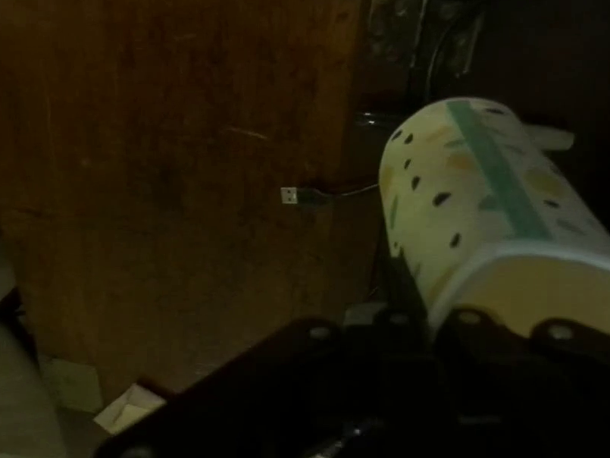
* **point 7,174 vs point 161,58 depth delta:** 81 millimeters.
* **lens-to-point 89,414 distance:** 629 millimeters.
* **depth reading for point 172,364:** 553 millimeters.
